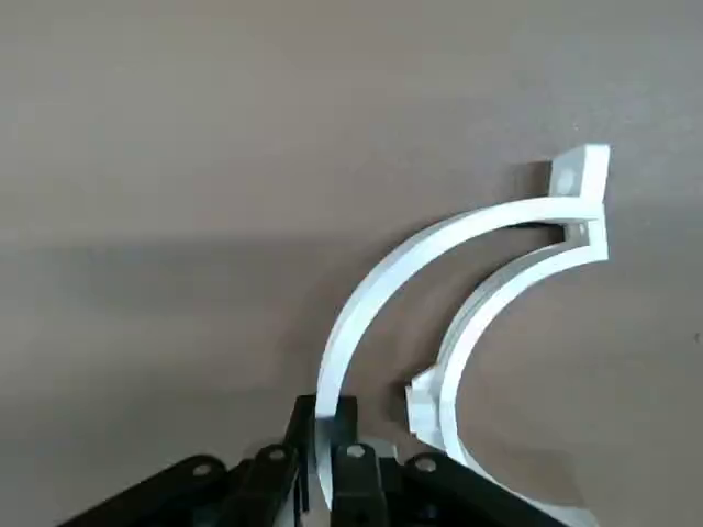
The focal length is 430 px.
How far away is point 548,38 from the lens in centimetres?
15.3

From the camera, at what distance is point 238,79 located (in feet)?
0.531

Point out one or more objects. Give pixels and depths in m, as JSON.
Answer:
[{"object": "large clamp", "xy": [382, 280], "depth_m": 0.135}, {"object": "small clamp", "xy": [471, 328], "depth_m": 0.151}]

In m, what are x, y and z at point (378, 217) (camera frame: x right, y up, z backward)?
(0.010, 0.018, -0.165)

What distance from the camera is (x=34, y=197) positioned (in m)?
0.172

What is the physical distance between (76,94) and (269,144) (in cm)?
8.0

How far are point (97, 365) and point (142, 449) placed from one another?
41 millimetres

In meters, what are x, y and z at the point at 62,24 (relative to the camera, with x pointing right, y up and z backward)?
(-0.113, 0.093, -0.164)

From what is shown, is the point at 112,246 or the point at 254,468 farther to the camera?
the point at 112,246

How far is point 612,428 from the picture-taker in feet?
0.557

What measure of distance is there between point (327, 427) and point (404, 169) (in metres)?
0.096

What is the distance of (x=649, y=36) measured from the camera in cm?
15.1

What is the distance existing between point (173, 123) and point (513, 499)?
0.166 metres

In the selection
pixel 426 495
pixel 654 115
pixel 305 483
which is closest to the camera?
pixel 426 495

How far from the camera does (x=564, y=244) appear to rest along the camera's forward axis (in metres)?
0.152

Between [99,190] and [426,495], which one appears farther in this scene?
[99,190]

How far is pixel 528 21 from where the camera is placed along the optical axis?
15.3 cm

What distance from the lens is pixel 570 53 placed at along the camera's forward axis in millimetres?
153
